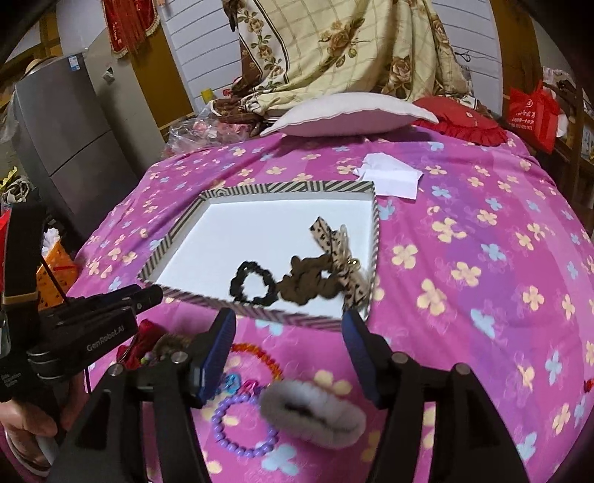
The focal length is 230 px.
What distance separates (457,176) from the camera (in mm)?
342

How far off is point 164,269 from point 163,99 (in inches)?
52.53

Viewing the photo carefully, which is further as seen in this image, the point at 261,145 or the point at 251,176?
the point at 261,145

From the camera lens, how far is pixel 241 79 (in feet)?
2.587

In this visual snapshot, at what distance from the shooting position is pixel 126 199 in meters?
0.706

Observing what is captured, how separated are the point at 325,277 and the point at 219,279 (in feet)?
0.476

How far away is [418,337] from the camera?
18.6 centimetres

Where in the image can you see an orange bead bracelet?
(260, 353)

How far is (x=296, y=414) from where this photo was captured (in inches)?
5.44

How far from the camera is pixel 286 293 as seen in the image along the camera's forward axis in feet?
0.815

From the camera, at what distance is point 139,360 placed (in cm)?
22.9

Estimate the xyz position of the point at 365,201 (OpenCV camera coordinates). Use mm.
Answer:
(126, -83, 340)

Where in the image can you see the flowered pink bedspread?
[483,279]

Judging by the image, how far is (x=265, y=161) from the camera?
21.34 inches

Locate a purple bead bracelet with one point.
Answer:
(238,427)

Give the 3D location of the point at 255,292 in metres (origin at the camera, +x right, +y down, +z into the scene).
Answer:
(-0.038, 0.047, 0.274)

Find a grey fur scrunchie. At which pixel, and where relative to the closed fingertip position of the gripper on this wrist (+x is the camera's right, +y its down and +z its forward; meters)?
[316, 412], offset (0.021, 0.080, 0.007)

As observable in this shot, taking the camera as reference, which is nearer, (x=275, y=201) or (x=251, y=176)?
(x=275, y=201)

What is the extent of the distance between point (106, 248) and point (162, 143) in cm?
122.1

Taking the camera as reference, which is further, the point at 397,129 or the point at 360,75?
the point at 360,75
